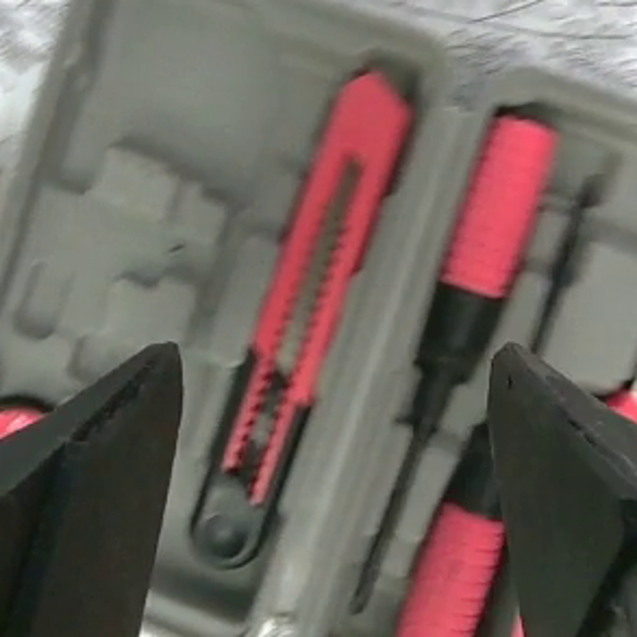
in the frame, does the pink ribbed handle seen at (x=490, y=233) sit left or right of the case seen at (x=127, y=233)?
right

Is the width of the pink ribbed handle seen at (x=490, y=233) under 4 centimetres? Reply YES or NO.
YES

